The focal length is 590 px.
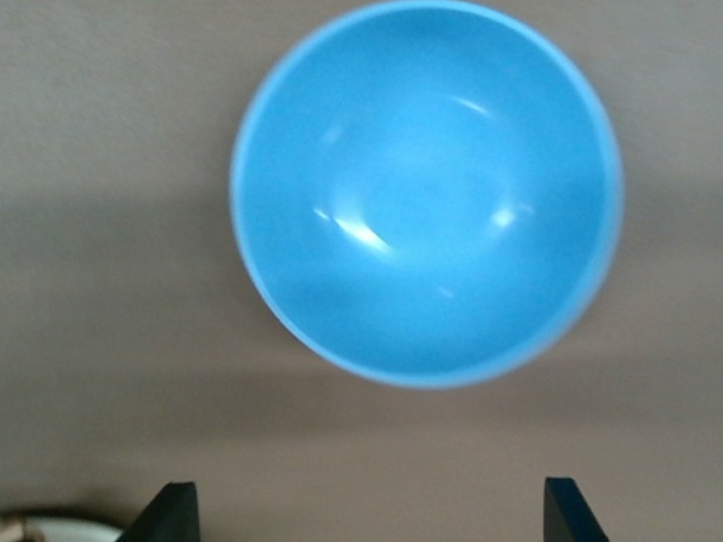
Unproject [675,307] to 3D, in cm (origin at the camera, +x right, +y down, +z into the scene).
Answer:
(14.8, 1.7, 26.3)

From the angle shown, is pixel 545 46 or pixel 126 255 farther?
pixel 126 255

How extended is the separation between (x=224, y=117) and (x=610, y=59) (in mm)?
168

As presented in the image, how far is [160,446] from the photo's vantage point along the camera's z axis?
29.1 centimetres

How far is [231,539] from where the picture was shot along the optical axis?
0.987 ft

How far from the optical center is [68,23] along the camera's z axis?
0.250 m

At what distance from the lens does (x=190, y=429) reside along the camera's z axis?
288 millimetres

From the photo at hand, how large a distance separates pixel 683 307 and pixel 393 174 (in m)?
0.150

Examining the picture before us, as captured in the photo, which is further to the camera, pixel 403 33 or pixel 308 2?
pixel 308 2

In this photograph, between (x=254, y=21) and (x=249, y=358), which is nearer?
(x=254, y=21)

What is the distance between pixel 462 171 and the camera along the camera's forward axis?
0.812 ft

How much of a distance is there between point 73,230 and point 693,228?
0.917 feet

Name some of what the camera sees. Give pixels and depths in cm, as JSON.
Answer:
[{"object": "bowl", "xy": [426, 189], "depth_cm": 25.1}]

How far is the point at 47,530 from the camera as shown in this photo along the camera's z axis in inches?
10.91

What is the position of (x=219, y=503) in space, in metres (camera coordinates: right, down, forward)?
(-0.070, 0.116, 0.297)

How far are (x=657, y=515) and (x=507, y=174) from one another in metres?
0.195

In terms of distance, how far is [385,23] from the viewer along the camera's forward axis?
20.6cm

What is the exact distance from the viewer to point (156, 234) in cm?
26.8
